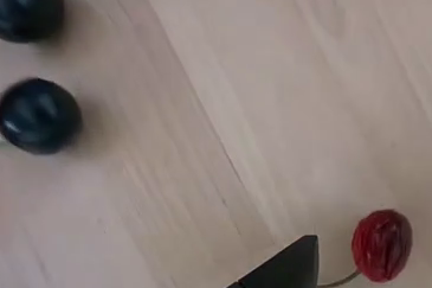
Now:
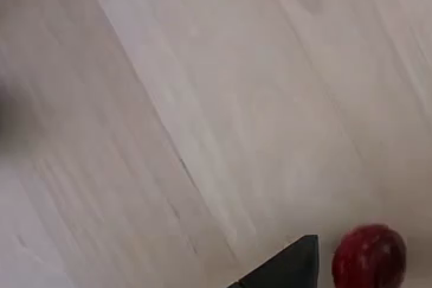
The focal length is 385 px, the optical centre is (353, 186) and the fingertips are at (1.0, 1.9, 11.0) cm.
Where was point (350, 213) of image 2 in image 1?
[366, 200]
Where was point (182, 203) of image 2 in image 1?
[228, 192]
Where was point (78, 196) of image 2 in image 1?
[145, 186]
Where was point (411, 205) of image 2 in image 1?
[416, 194]
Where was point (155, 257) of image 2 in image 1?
[206, 237]
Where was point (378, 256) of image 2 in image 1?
[388, 235]
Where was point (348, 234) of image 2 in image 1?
[364, 217]
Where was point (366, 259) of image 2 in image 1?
[379, 236]
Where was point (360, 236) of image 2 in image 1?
[373, 219]
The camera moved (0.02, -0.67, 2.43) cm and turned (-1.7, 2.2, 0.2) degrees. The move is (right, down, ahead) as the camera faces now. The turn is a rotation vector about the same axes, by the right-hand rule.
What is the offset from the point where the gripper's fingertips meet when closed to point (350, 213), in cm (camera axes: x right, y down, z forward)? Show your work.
In image 1: (366, 200)
Lens distortion: small
Without the rotation = (366, 200) rotated by (1.7, -2.2, -0.2) degrees = (351, 189)
Disparity in y = 189 - 213 = -24 px
Pixels from centre = 189 - 186 = 3 px
Depth = (focal length * move down - pixels from centre * move ahead) / disparity = (385 * (-0.67) - 3 * 2.43) / (-24) = (-257.95 - 7.29) / (-24) = -265.24 / (-24) = 11.1 cm
Right of the camera = (x - centre x) * depth / focal length = (350 - 353) * 11.1 / 385 = -0.1 cm
Down from the camera = (y - centre y) * depth / focal length = (213 - 186) * 11.1 / 385 = 0.8 cm
Offset = (right, down, depth) - fingertips = (-0.1, 0.8, 11.1) - (1.0, 1.9, 11.0) = (-1.1, -1.1, 0.1) cm
Between the fingers? maybe
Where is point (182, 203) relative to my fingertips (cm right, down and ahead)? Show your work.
In image 1: (228, 192)
Lens distortion: small
Without the rotation = (228, 192) rotated by (1.7, -2.2, -0.2) degrees = (211, 181)
Disparity in x = 211 - 182 = 29 px
Pixels from centre = 211 - 353 = -142 px
Depth = (focal length * move right - pixels from centre * move ahead) / disparity = (385 * 0.02 - (-142) * 2.43) / 29 = (7.7 - (-345.06)) / 29 = 352.76 / 29 = 12.2 cm
Right of the camera = (x - centre x) * depth / focal length = (182 - 353) * 12.2 / 385 = -5.4 cm
Down from the camera = (y - centre y) * depth / focal length = (203 - 186) * 12.2 / 385 = 0.5 cm
Offset = (right, down, depth) - fingertips = (-5.4, 0.5, 12.2) - (1.0, 1.9, 11.0) = (-6.4, -1.4, 1.2) cm
Between the fingers? no
